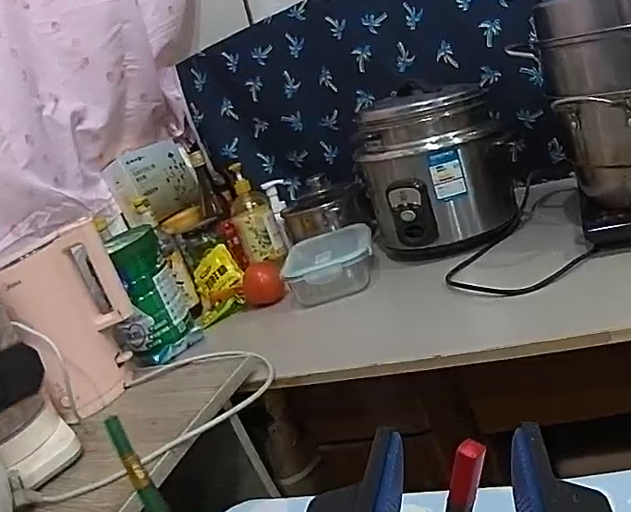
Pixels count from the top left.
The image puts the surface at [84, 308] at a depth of 77.1 cm.
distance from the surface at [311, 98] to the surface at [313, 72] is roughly 5.9 cm
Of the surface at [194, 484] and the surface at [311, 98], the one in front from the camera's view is the surface at [194, 484].
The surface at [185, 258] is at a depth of 111.2 cm.
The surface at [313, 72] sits 119.6 cm from the camera.
